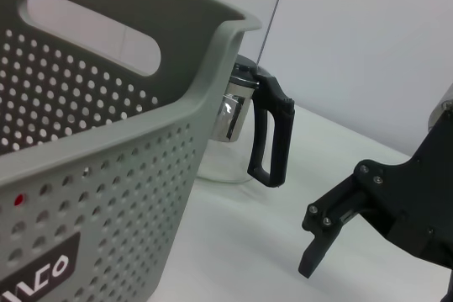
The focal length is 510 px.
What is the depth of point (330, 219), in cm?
34.2
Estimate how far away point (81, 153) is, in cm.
16.0
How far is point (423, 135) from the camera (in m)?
0.874
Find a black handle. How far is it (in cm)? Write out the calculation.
Position in the image: (270, 99)
Opposite edges: (268, 186), (275, 78)
Size in pixels = √((275 − 268)² + (186 − 78)²) = 108 px
Actual size ≈ 10.8 cm
Depth = focal length × actual size ÷ size in pixels = 510 × 10.8 ÷ 108 = 51.0 cm
